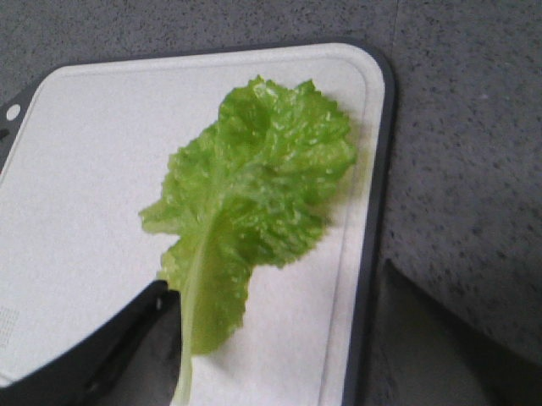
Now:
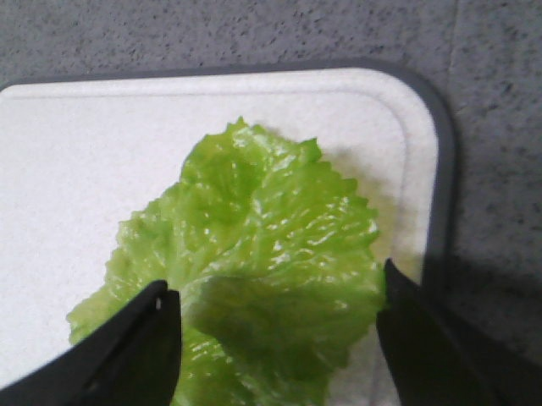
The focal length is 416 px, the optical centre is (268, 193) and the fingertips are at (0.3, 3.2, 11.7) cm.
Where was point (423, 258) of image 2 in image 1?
[375, 152]
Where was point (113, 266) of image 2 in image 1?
[166, 185]
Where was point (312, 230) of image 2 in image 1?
[310, 135]
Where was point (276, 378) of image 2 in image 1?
[293, 211]
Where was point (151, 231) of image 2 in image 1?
[193, 158]
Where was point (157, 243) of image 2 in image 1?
[200, 164]
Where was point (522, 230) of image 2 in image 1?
[433, 134]
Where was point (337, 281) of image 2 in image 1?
[326, 160]
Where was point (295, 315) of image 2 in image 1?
[300, 181]
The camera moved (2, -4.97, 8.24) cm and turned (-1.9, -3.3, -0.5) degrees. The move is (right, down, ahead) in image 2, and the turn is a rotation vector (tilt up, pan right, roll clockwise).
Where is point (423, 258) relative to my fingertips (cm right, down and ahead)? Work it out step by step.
Match in image 1: (375, 152)
Lens distortion: small
Corrected for the turn = (375, 152) rotated by (1.9, 3.3, 0.5) degrees = (402, 138)
Parallax in y = 138 - 258 = -120 px
Pixels from centre = 138 - 193 = -55 px
Depth = (focal length × move down - pixels from centre × move ahead) / parallax = (416 × (-4.97) - (-55) × 8.24) / (-120) = (-2067.52 - (-453.2)) / (-120) = -1614.32 / (-120) = 13.5 cm
Right of the camera = (x - centre x) × depth / focal length = (423 - 268) × 13.5 / 416 = 5.0 cm
Down from the camera = (y - centre y) × depth / focal length = (258 - 193) × 13.5 / 416 = 2.1 cm
From the fingertips = (right, down, depth) - fingertips = (5.0, 2.1, 13.5) - (0.3, 3.2, 11.7) = (4.7, -1.1, 1.8) cm
Between the fingers? no
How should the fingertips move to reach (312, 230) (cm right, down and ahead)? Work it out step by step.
Match in image 1: (310, 135)
Lens distortion: small
Corrected for the turn = (310, 135) rotated by (1.9, 3.3, 0.5) degrees = (335, 121)
Parallax in y = 121 - 230 = -109 px
Pixels from centre = 121 - 193 = -72 px
Depth = (focal length × move down - pixels from centre × move ahead) / parallax = (416 × (-4.97) - (-72) × 8.24) / (-109) = (-2067.52 - (-593.28)) / (-109) = -1474.24 / (-109) = 13.5 cm
Right of the camera = (x - centre x) × depth / focal length = (312 - 268) × 13.5 / 416 = 1.4 cm
Down from the camera = (y - centre y) × depth / focal length = (230 - 193) × 13.5 / 416 = 1.2 cm
From the fingertips = (right, down, depth) - fingertips = (1.4, 1.2, 13.5) - (0.3, 3.2, 11.7) = (1.1, -2.0, 1.8) cm
Between the fingers? no
